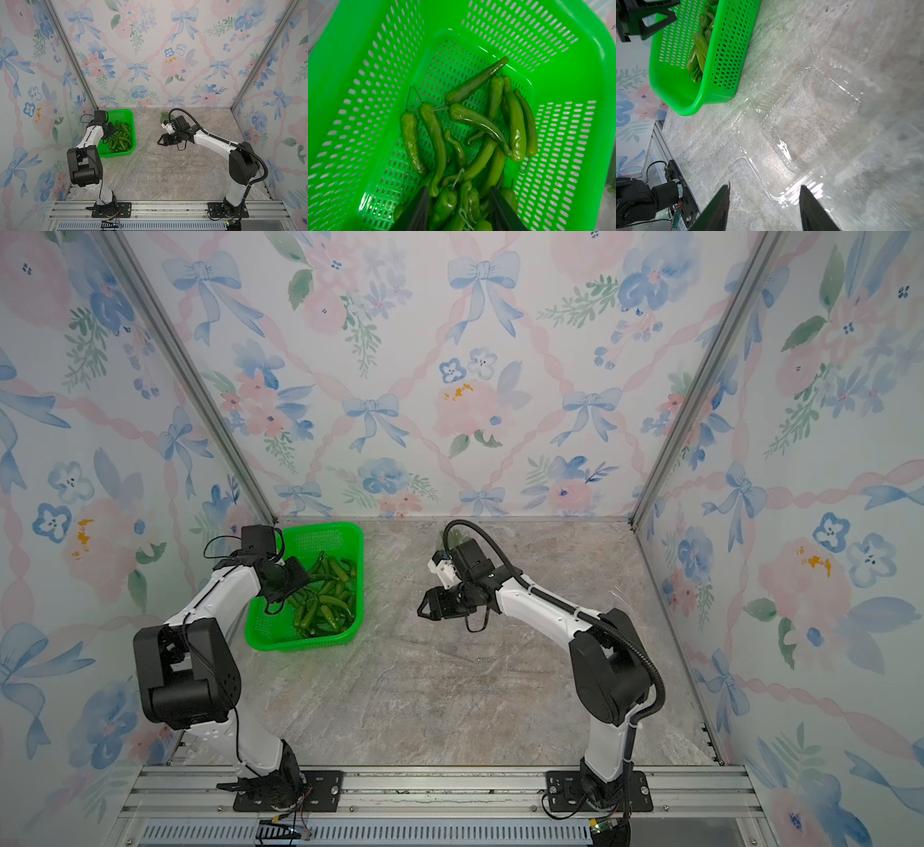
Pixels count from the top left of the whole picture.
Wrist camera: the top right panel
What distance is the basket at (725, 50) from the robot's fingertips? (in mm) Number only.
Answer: 212
